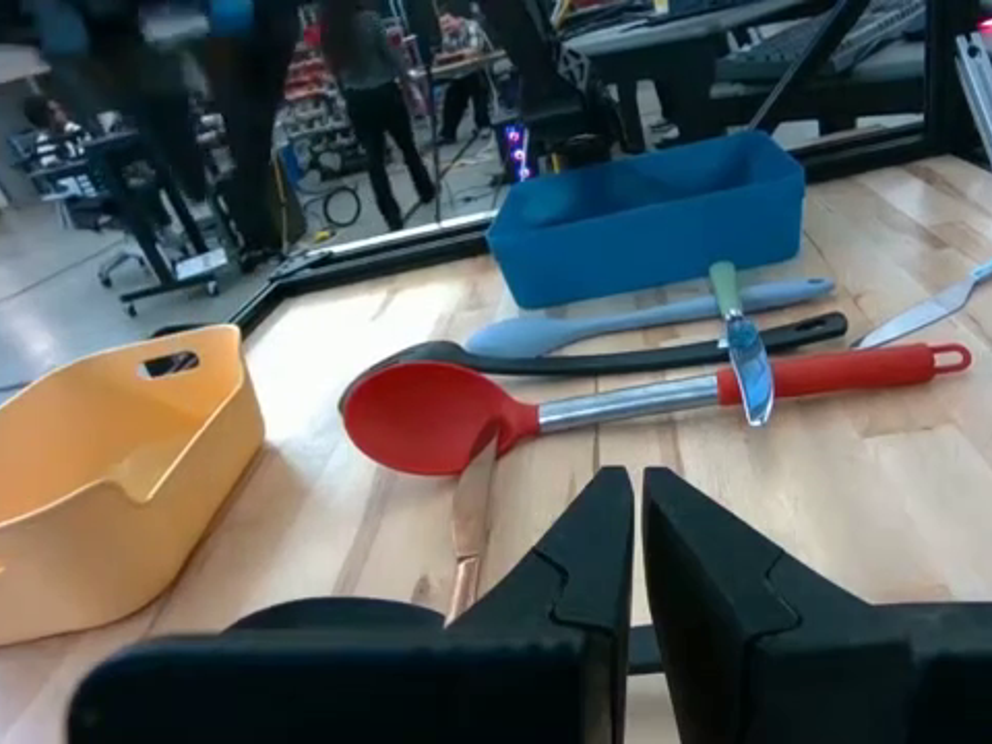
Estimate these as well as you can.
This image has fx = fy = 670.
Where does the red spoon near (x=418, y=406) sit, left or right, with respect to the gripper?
left
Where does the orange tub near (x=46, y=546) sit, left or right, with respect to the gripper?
left
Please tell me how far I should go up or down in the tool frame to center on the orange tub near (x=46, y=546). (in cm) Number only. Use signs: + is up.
-11.6
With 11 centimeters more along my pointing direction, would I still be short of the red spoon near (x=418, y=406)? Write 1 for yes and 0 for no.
1
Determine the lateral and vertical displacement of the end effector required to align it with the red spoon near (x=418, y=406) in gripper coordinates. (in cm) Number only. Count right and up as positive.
-10.0, -9.1
